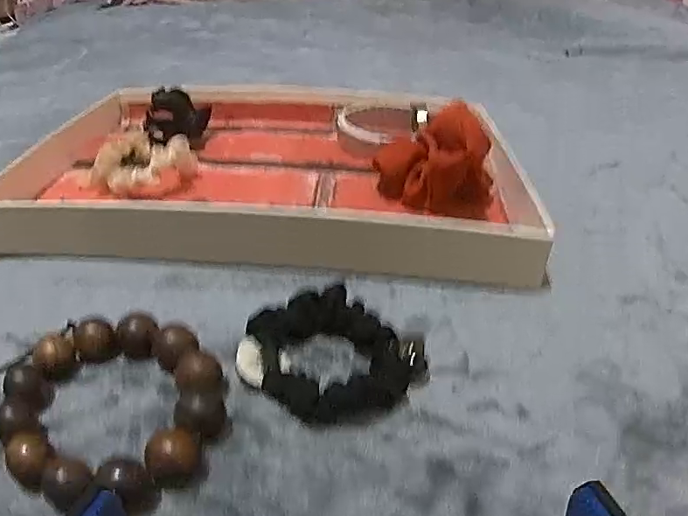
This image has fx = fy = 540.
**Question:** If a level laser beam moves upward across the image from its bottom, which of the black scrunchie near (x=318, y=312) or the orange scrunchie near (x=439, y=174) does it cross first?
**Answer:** The black scrunchie

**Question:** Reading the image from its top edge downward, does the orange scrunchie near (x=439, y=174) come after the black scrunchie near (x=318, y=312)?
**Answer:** No

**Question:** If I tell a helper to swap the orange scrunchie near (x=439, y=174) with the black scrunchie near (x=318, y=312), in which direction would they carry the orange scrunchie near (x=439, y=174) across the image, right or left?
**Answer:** Left

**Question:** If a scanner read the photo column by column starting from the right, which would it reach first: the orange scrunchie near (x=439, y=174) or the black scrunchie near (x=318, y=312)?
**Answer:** The orange scrunchie

